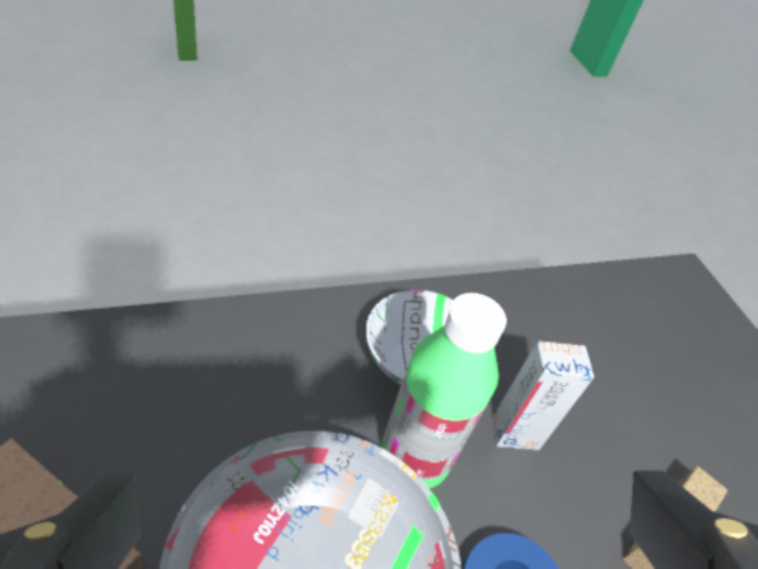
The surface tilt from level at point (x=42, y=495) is 0°.
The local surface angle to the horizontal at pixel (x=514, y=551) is 1°.
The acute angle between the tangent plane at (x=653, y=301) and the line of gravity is 90°.
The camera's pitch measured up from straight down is 43°.
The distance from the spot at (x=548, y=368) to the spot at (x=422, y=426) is 3 inches.
